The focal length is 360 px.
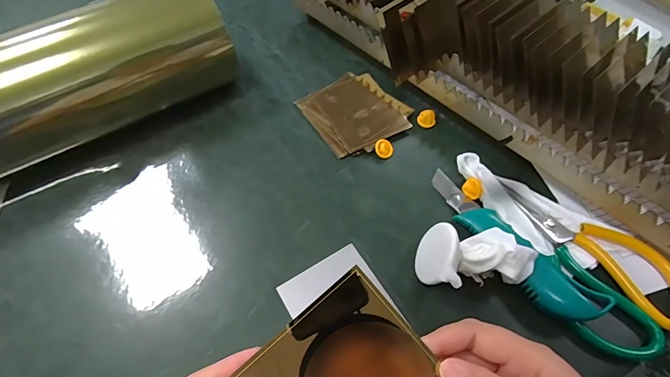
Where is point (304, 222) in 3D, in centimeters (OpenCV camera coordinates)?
(-2.9, 3.3, 35.3)

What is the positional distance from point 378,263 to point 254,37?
14.18 inches

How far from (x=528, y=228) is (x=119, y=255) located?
376 mm

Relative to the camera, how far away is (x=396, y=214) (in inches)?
13.82

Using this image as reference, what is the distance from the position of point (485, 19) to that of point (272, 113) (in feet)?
0.792

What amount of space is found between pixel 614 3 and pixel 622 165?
0.318m

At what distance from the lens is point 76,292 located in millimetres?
314

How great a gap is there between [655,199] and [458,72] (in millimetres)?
222

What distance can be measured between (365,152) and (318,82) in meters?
0.125

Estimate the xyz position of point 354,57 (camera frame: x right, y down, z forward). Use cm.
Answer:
(2.6, -17.1, 47.3)

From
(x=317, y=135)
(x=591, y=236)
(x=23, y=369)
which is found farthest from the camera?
(x=317, y=135)

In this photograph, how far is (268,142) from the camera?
0.406 meters

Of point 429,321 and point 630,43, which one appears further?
point 630,43

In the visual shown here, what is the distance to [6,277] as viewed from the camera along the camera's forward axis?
326mm

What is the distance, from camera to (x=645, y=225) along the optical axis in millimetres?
310

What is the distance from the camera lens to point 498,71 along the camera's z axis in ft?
1.191

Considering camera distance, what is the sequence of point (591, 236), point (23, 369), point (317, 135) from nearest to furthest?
point (23, 369) → point (591, 236) → point (317, 135)

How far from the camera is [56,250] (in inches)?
13.23

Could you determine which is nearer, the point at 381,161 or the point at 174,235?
the point at 174,235

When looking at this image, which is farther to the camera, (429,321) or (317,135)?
(317,135)

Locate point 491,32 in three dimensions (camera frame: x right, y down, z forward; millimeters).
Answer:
(147, -147, 342)

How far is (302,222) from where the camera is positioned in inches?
13.86

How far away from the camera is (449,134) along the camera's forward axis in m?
0.418
